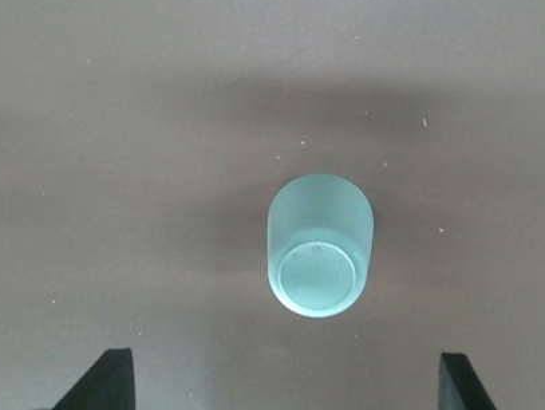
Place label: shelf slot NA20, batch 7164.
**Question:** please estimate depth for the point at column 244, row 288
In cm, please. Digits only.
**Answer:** 39.8

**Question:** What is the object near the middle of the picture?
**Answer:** It is a pale blue-green plastic cup.

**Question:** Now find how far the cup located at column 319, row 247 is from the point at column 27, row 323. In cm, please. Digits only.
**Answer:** 26.6

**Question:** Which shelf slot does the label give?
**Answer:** Slot NA20

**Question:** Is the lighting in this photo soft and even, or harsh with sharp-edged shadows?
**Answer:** The lighting is fairly soft, with only blurry, diffuse shadows on the surface.

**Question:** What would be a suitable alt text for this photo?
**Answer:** A pale blue-green cup on a plain brownish-grey surface, with two dark gripper fingers at the bottom edge.

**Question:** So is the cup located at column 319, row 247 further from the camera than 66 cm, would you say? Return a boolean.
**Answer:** false

